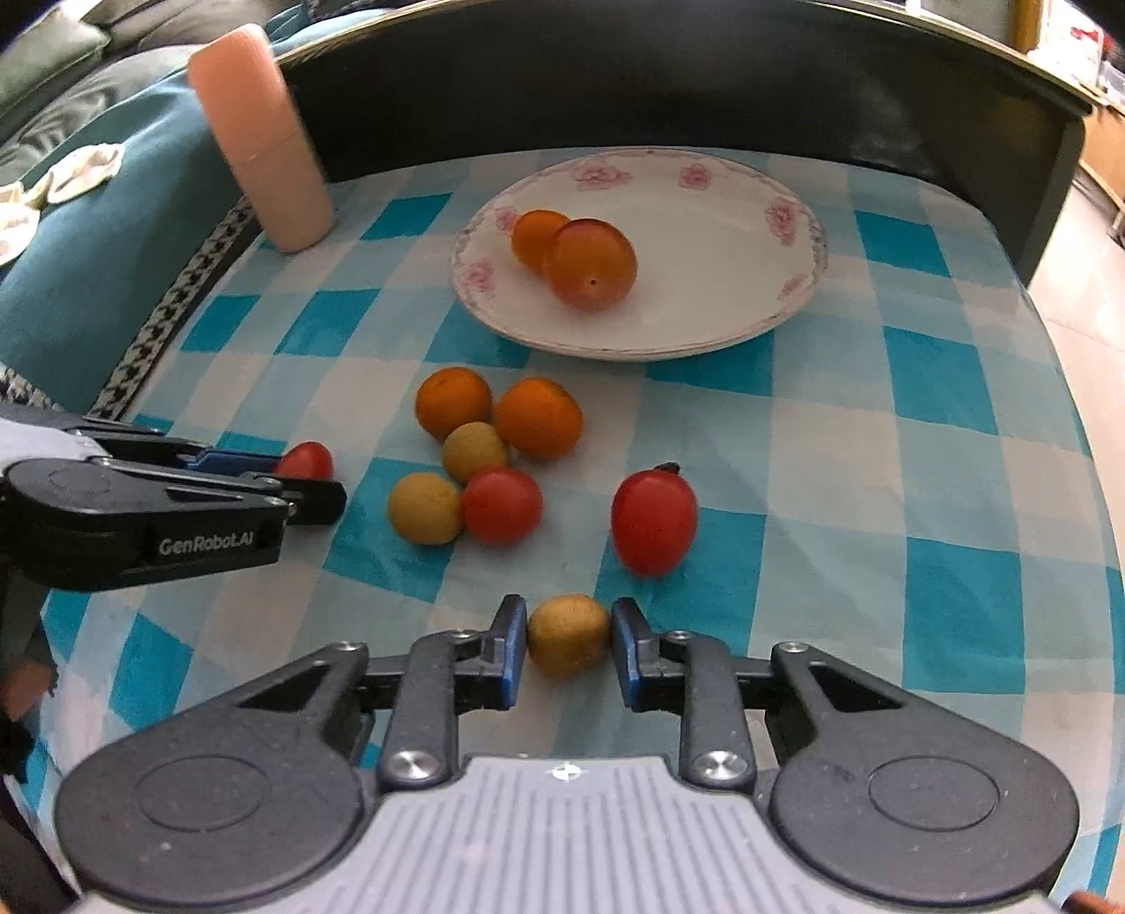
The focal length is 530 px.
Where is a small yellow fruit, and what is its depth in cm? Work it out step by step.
Location: (423, 503)
Edges: (424, 472), (424, 544)
Size in the image = 544 - 472 = 72 px
Actual size ≈ 2.7 cm
Distance = focal length * actual size / size in the image = 530 * 2.7 / 72 = 19.9 cm
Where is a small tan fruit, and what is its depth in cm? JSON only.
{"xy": [568, 630], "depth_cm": 13.6}
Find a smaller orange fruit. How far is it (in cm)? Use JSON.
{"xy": [533, 233], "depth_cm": 24.0}
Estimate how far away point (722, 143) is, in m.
0.299
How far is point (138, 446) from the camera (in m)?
0.154
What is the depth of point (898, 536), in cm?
16.7
